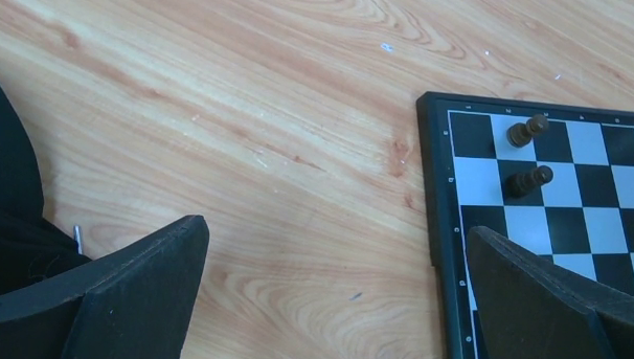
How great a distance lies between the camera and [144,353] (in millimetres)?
106

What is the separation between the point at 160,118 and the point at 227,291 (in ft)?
0.35

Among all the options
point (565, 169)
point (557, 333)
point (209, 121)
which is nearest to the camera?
point (557, 333)

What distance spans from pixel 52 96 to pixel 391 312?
229 millimetres

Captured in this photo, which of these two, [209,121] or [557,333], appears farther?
[209,121]

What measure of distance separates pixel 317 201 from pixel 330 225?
1.6 centimetres

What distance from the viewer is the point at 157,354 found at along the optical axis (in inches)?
4.44

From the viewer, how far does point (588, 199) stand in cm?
30.1

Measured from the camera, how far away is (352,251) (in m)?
0.27

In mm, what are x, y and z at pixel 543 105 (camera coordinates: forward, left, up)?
(315, -163, 53)

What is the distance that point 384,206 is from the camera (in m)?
0.28

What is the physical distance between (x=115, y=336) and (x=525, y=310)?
0.286 feet

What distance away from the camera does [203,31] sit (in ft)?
0.94

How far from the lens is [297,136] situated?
0.28 metres

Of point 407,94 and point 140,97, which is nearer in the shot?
point 140,97

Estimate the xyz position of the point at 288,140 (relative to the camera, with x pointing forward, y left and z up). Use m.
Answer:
(0.280, 0.018, 0.024)

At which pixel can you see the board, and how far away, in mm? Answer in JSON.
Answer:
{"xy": [608, 192], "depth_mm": 307}

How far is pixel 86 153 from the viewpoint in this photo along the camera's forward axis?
25.2cm
